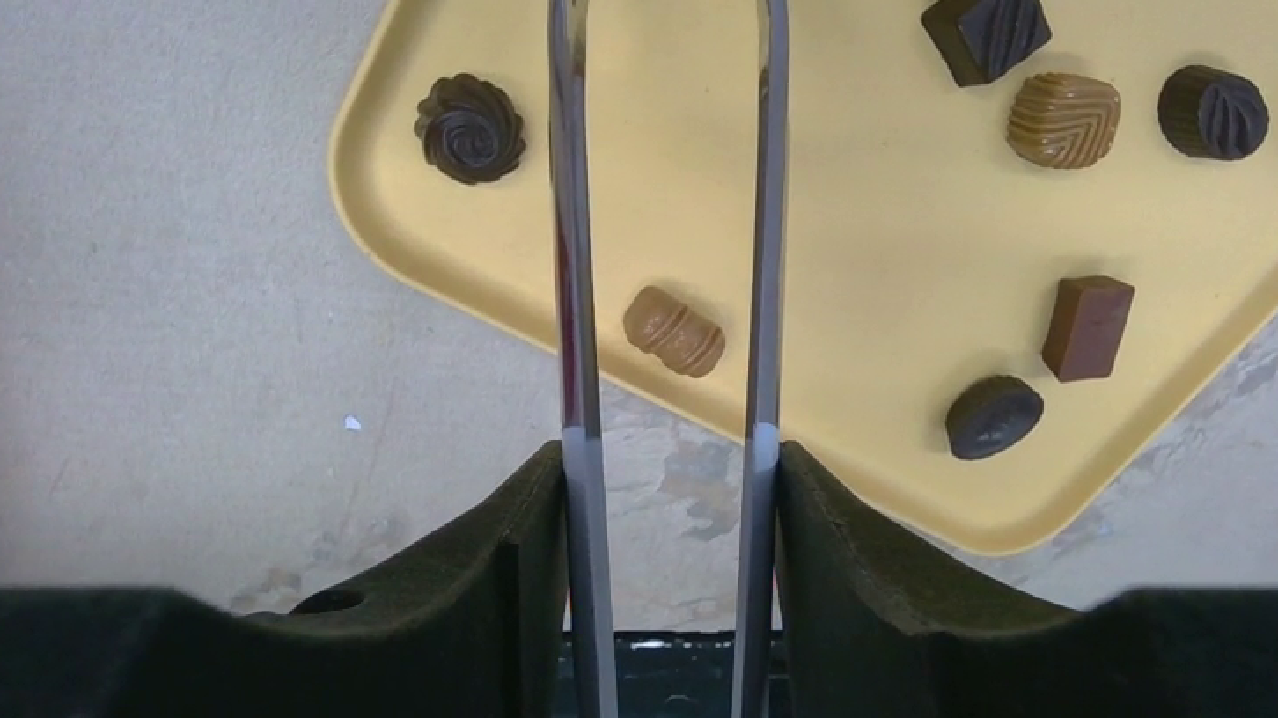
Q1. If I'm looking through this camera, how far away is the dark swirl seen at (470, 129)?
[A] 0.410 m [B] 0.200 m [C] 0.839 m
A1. [B]

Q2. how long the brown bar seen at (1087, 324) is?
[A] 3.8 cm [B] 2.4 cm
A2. [A]

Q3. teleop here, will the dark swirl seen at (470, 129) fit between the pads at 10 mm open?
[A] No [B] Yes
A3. [A]

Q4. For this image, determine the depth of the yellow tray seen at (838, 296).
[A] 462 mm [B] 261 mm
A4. [B]

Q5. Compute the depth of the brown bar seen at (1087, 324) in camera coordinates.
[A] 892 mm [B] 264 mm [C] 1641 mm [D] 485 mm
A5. [B]

